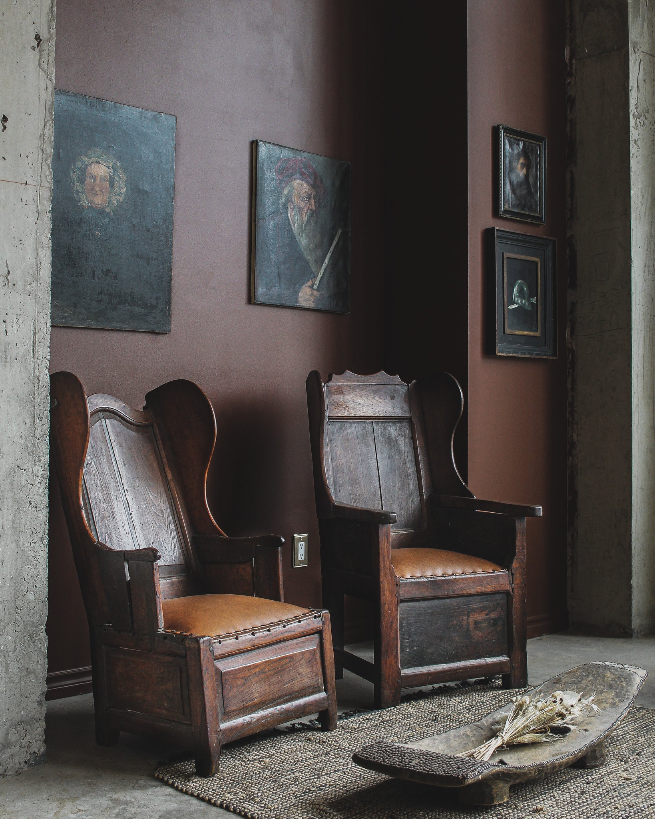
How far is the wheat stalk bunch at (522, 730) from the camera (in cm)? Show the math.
Edges: (460, 753), (600, 711)
Actual size: about 38.5 cm
Size in the image = sqrt((600 - 460)^2 + (753 - 711)^2) = 146 px
Focal length: about 820 px
Distance from the camera = focal length * actual size / size in the image = 820 * 38.5 / 146 = 216.2 cm
